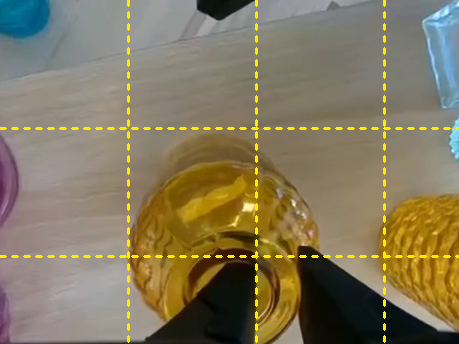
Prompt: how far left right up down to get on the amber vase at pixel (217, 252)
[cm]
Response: 1.7 to the left and 0.9 up

